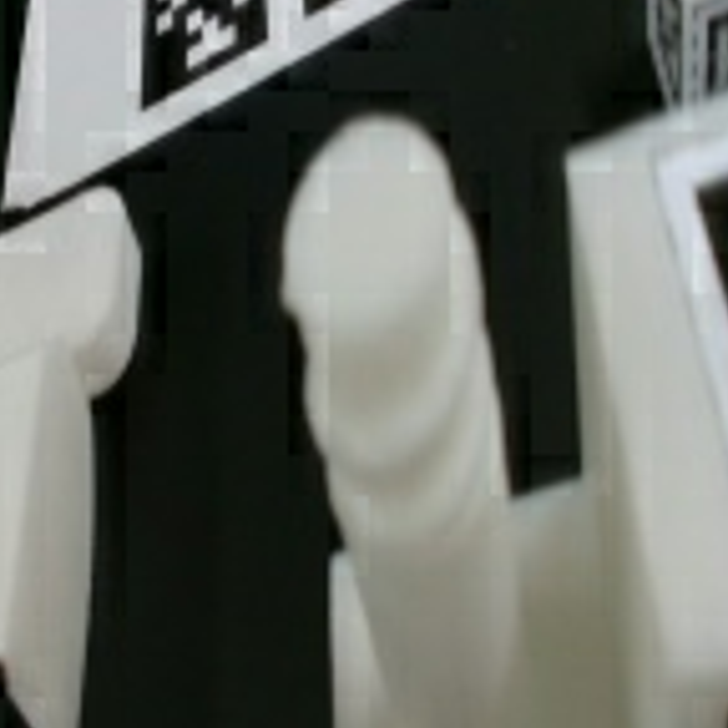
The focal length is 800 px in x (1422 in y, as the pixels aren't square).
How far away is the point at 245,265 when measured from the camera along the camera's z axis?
0.759 ft

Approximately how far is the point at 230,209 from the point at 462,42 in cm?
7.6

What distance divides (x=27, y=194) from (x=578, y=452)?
0.194 metres

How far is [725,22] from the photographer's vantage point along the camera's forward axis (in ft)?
0.609

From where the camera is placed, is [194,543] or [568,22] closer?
[194,543]

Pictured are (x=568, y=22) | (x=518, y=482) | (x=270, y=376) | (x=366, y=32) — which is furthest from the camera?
(x=366, y=32)

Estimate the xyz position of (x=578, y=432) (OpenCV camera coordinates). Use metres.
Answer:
(0.048, 0.009, 0.184)

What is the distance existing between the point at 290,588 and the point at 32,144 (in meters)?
0.161

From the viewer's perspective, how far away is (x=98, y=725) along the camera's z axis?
186mm

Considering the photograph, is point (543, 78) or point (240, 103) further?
point (240, 103)

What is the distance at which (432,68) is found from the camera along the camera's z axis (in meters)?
0.242

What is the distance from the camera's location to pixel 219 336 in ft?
0.731

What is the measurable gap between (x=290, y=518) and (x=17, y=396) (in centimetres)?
6.9

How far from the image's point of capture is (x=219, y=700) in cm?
18.1

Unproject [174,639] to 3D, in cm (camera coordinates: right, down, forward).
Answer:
(-4.5, 3.7, 19.0)

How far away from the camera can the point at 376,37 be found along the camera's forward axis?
255 mm

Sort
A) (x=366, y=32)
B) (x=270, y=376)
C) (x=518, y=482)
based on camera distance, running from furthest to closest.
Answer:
(x=366, y=32) > (x=270, y=376) > (x=518, y=482)

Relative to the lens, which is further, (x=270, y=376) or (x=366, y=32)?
(x=366, y=32)

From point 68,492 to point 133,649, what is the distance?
28 millimetres

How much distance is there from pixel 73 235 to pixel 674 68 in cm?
16.0

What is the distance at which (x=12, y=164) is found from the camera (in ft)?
0.928

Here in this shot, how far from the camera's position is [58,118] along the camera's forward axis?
11.25 inches

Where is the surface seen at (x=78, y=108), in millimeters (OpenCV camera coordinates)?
(-105, -53, 285)
